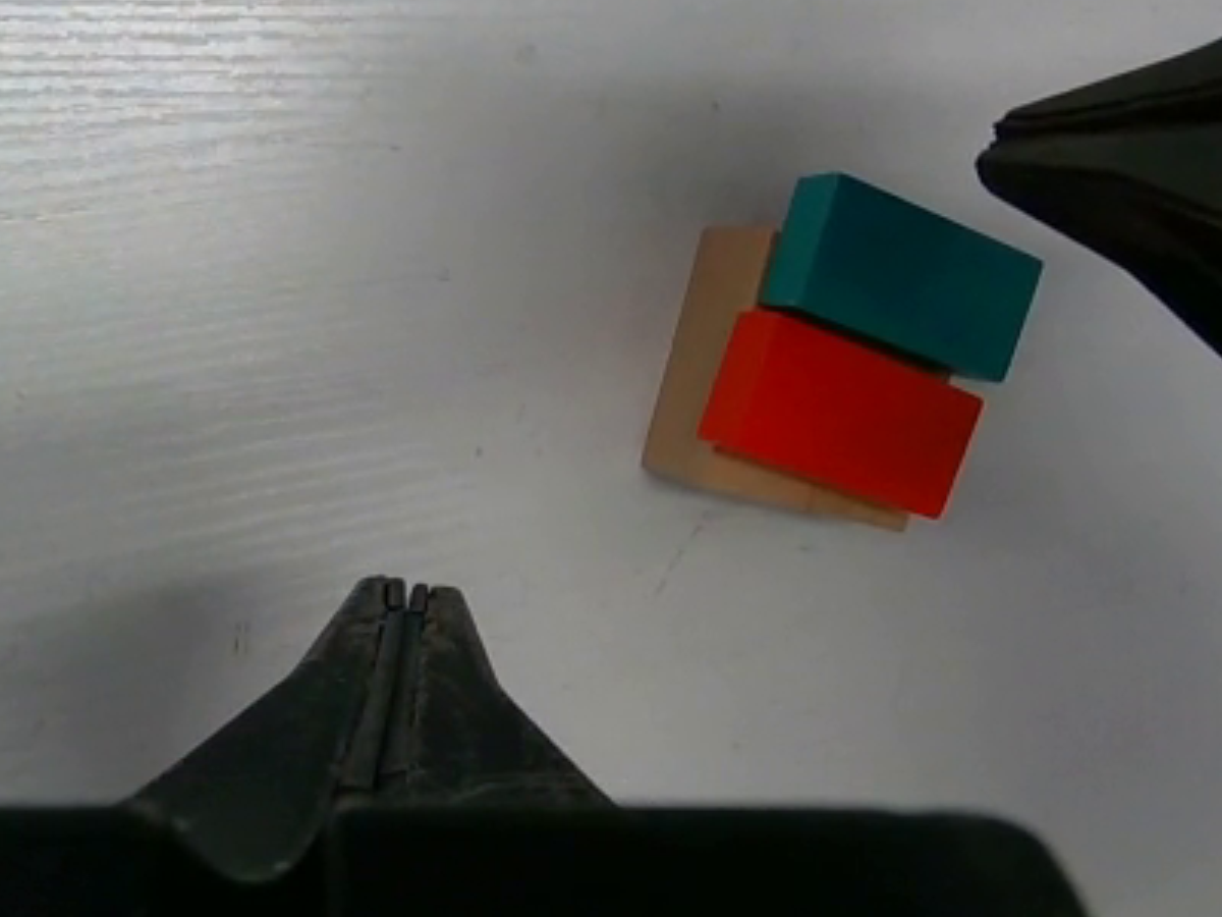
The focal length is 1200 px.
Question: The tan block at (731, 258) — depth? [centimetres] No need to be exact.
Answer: 23

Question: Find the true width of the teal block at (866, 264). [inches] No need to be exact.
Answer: 1

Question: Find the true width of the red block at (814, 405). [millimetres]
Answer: 25

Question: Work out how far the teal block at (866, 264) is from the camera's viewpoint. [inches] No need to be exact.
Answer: 8

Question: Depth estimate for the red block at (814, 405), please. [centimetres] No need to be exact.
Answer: 21

